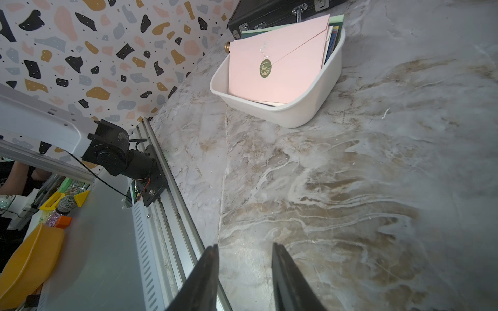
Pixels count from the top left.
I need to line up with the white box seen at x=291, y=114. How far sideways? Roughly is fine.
Something like 6 cm right.
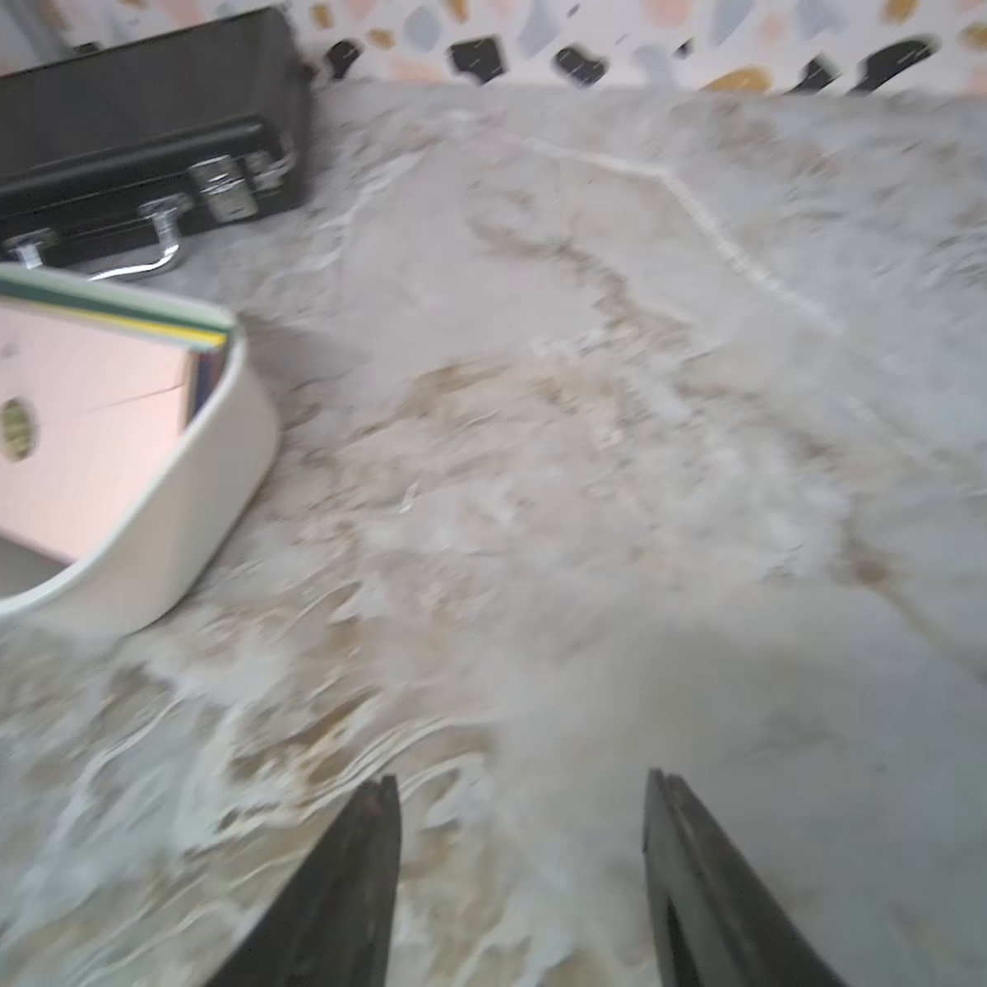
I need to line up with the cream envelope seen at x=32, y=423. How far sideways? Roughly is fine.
Something like 26 cm left.
